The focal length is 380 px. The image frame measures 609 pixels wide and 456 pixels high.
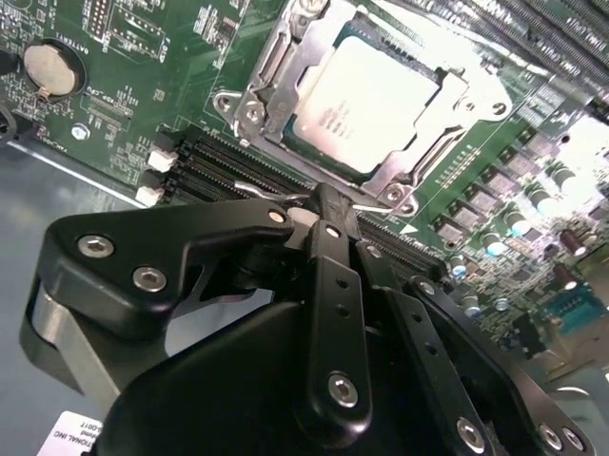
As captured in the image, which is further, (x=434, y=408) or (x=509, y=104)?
(x=509, y=104)

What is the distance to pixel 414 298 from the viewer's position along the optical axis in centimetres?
10.2

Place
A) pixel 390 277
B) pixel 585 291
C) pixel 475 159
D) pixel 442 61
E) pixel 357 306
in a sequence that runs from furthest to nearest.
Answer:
pixel 585 291
pixel 475 159
pixel 442 61
pixel 390 277
pixel 357 306

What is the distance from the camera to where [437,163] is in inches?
6.29

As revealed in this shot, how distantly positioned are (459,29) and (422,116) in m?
0.032

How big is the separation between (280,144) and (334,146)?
0.077 ft

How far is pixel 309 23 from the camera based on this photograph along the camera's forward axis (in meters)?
0.133

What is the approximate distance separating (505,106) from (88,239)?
0.497 ft

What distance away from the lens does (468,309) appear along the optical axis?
0.668 feet

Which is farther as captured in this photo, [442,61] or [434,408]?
[442,61]

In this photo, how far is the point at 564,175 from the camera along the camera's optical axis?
15.7cm

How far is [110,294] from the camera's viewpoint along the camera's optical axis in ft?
0.211

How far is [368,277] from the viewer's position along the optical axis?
108 millimetres

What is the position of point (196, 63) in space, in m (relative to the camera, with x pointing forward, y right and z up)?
(0.150, -0.043, 0.065)

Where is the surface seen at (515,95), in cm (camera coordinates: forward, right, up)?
(14.5, 8.3, 5.1)

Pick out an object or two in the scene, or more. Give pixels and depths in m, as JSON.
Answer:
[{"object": "cpu", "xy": [366, 105], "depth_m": 0.146}]

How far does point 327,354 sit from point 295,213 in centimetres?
6.7

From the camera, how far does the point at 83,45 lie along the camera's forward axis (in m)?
0.149
